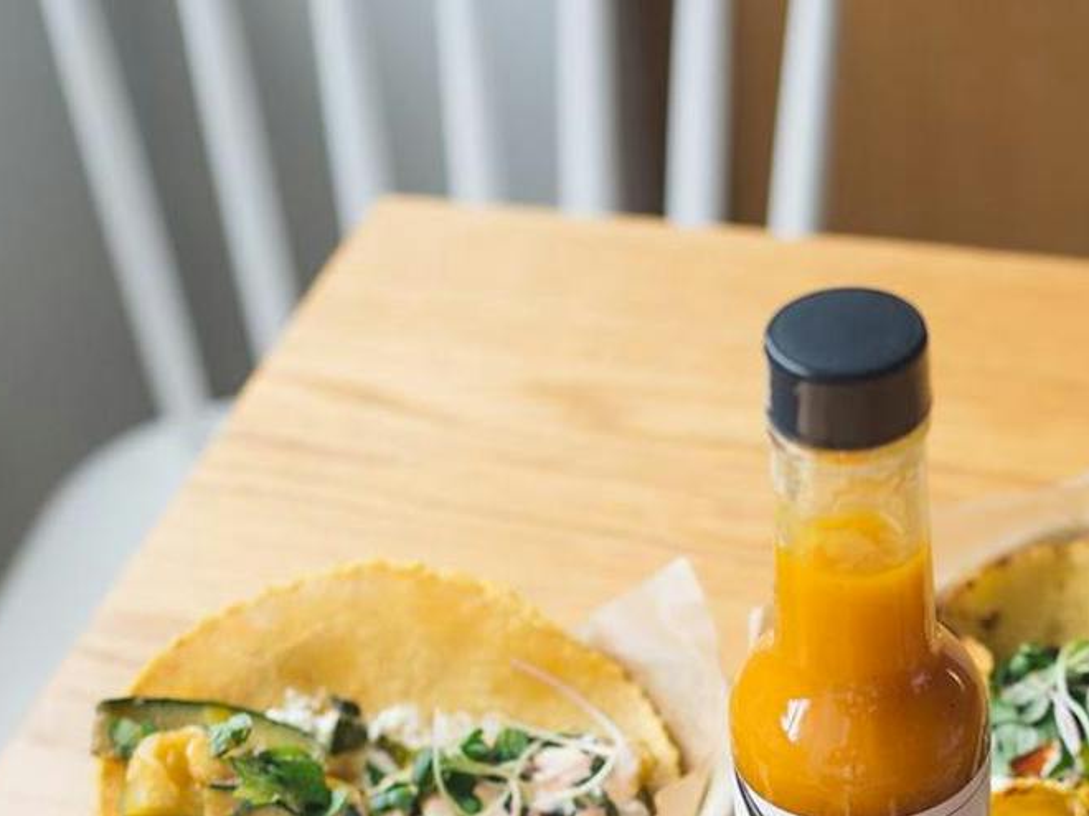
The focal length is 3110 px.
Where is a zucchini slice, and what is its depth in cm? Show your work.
Location: (187, 714)
Edges: (96, 721), (317, 739)
Size in pixels = sqrt((317 - 96)^2 + (739 - 721)^2) = 222 px
Physical size: about 4.9 cm
Distance = focal length * physical size / size in pixels = 3110 * 4.9 / 222 = 68.6 cm
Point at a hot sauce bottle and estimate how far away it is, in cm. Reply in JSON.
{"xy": [857, 736], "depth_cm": 58.3}
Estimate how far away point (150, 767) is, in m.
0.673
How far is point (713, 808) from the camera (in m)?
0.671
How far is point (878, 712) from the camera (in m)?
0.583
